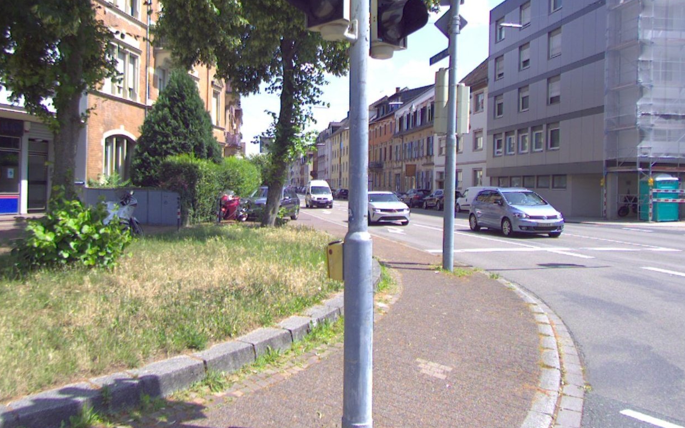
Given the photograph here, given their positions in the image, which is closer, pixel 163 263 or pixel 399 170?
pixel 163 263

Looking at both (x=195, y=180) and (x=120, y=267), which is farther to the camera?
(x=195, y=180)

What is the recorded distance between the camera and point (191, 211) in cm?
1852

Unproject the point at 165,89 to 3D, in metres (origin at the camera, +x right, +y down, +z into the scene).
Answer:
(-7.23, -4.87, 21.51)

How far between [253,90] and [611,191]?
22.2m

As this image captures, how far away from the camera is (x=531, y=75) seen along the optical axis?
125 ft

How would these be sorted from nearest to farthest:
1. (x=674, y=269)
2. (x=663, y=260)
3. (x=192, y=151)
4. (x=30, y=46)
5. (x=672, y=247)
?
(x=30, y=46) → (x=674, y=269) → (x=663, y=260) → (x=672, y=247) → (x=192, y=151)

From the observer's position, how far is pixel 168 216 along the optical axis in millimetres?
17981

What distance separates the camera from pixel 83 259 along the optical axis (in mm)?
6768

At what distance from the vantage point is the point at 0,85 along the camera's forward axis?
544 cm

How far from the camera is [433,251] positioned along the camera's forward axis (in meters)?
13.0

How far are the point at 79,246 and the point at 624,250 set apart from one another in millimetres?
12534

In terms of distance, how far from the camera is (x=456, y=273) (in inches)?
367

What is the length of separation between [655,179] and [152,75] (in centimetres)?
2376

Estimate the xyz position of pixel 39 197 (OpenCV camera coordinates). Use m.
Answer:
(-11.14, -0.54, 19.00)

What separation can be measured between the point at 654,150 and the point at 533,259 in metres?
22.7

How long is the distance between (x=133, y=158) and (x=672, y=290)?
57.5ft

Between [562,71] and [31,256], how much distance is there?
34.0 metres

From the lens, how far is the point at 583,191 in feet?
111

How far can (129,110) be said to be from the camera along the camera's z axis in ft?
70.5

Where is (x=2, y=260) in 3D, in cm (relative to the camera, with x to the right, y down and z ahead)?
(-501, 67, 760)

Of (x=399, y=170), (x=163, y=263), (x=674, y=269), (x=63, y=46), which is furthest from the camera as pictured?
(x=399, y=170)

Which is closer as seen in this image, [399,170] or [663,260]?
[663,260]
